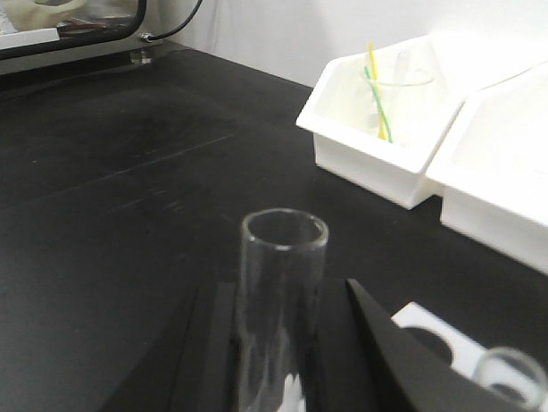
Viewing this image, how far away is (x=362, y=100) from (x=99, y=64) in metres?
0.57

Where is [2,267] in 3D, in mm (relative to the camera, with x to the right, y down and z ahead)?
(-229, 52, 376)

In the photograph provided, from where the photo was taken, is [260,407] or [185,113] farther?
[185,113]

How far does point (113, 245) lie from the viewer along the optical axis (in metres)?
0.41

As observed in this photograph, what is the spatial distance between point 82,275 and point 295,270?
32.3 cm

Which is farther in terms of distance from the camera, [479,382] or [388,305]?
[388,305]

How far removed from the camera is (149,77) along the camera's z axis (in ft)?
2.87

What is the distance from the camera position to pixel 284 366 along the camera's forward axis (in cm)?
9.9

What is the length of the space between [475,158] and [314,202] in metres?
0.17

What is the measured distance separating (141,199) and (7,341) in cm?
20.1

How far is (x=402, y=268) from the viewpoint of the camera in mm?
392

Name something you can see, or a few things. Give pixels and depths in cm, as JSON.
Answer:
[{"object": "white rack", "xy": [428, 332], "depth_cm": 33.0}]

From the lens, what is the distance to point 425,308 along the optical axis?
1.153 feet

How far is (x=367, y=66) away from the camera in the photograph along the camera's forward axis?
502 mm

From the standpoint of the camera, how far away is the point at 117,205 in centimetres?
46.7

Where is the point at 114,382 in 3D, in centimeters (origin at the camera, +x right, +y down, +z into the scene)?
(-10.2, 11.2, 28.8)

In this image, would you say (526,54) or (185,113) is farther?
(185,113)

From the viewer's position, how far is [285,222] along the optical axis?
108mm
